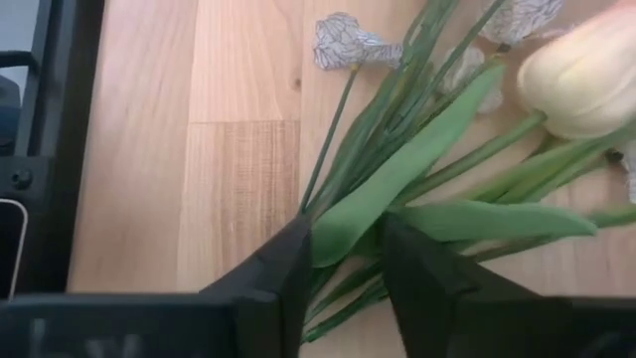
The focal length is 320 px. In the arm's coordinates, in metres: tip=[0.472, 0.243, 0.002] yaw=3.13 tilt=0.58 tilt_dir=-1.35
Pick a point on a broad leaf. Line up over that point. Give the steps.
Broad leaf: pixel (343, 234)
Going straight down, the gripper lands at: (348, 232)
Gap right in the image ≈ -0.002 m
Gap up in the image ≈ -0.001 m
Image right, in the arm's axes = (cos(yaw), sin(yaw)) = (cos(3.13), sin(3.13)) = (-1.000, 0.012)
Image up, in the arm's axes = (-sin(yaw), cos(yaw)) = (-0.012, -1.000)
Move = gap right × image right + gap up × image up = -0.002 × (-1.000, 0.012) + (-0.001) × (-0.012, -1.000) = (0.002, 0.001) m
Goal = tip + move = (0.472, 0.243) + (0.002, 0.001) = (0.474, 0.244) m
Length of the move = √(0.002² + 0.001²) = 0.002 m
Lined up already (within 0.02 m)? 0.002 < 0.02, so yes
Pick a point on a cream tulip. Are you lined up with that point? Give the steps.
Cream tulip: pixel (581, 70)
Going straight down, the gripper lands at: (348, 232)
Gap right in the image ≈ 0.063 m
Gap up in the image ≈ 0.040 m
Image right, in the arm's axes = (cos(yaw), sin(yaw)) = (cos(3.13), sin(3.13)) = (-1.000, 0.012)
Image up, in the arm's axes = (-sin(yaw), cos(yaw)) = (-0.012, -1.000)
Move = gap right × image right + gap up × image up = 0.063 × (-1.000, 0.012) + 0.040 × (-0.012, -1.000) = (-0.063, -0.039) m
Goal = tip + move = (0.472, 0.243) + (-0.063, -0.039) = (0.409, 0.204) m
Length of the move = √((-0.063)² + (-0.039)²) = 0.074 m
Lined up (within 0.02 m)? 0.074 ≥ 0.02, so no
